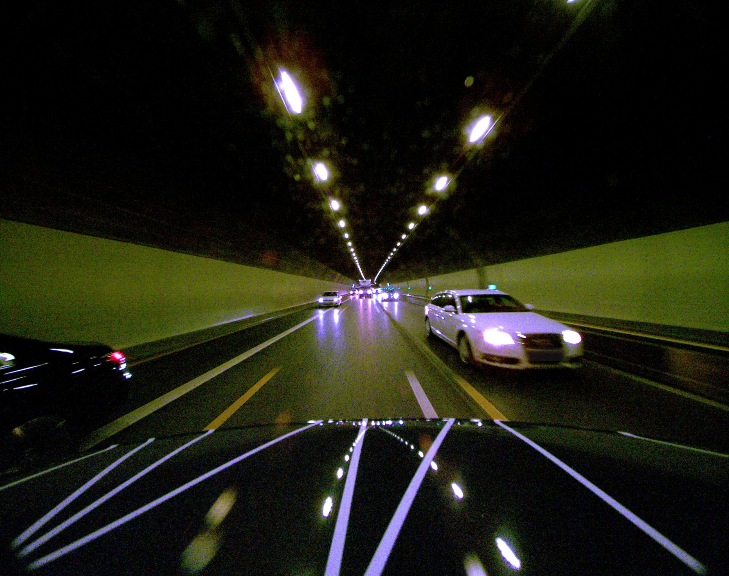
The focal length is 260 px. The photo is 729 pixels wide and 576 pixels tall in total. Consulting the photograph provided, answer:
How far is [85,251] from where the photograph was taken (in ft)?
20.5

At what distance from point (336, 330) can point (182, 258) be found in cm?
634

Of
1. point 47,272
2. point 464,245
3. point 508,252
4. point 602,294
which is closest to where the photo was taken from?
point 47,272

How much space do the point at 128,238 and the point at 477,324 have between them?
31.5ft

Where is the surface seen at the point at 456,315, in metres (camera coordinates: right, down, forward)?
(2.34, 0.64, 6.64)

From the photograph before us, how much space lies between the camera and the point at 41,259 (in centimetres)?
548

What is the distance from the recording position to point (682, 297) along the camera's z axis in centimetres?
790

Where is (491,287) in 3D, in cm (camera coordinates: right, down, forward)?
(994, -29, 2027)

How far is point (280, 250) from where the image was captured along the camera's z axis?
1762 centimetres

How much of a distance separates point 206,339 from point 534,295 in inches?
653

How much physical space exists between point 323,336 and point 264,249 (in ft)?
28.8

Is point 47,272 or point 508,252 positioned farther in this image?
point 508,252

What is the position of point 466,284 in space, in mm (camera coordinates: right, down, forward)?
(9949, -657, 25411)

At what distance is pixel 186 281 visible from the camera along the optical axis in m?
9.97

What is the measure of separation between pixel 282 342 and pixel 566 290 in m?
13.4

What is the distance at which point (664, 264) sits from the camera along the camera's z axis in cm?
839

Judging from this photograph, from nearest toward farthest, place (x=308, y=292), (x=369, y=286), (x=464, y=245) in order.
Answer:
(x=464, y=245), (x=308, y=292), (x=369, y=286)

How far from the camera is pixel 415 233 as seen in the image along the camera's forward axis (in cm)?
2703

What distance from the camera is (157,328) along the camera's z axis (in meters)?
8.40

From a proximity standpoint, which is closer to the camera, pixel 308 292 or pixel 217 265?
pixel 217 265

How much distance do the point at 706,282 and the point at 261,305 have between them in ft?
62.8

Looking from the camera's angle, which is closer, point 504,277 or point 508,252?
point 508,252

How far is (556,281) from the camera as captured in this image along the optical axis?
1326 cm
